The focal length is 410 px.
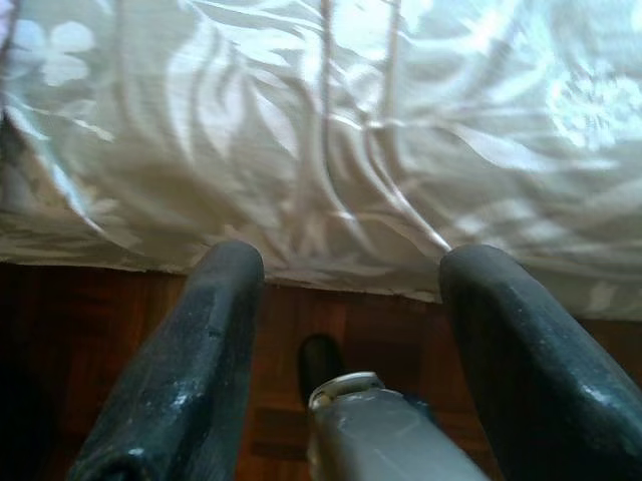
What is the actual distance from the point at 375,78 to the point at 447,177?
74 mm

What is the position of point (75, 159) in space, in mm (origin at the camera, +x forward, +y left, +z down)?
(244, 148, -49)

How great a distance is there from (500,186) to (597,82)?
0.089m

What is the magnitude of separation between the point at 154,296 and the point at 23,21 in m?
0.538

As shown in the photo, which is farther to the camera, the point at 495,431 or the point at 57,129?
the point at 57,129

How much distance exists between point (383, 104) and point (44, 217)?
0.232 meters

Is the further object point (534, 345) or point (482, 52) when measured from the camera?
point (482, 52)

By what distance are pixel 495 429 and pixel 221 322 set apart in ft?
0.179

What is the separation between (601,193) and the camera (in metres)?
0.242

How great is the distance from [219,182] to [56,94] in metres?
0.108

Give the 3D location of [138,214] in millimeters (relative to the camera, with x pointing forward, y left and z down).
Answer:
(263, 118, -16)

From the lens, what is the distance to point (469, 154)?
0.241 m

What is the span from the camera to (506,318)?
0.070 metres

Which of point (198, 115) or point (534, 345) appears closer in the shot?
point (534, 345)

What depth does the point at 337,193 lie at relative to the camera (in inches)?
9.67

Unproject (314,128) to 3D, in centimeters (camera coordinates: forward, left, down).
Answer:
(23.9, 0.3, -6.6)

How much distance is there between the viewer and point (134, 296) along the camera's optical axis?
2.367 feet

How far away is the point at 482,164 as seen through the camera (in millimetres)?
242

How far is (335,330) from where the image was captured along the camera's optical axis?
2.209ft

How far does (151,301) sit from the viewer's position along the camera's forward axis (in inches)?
27.98

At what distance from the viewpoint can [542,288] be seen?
74 mm
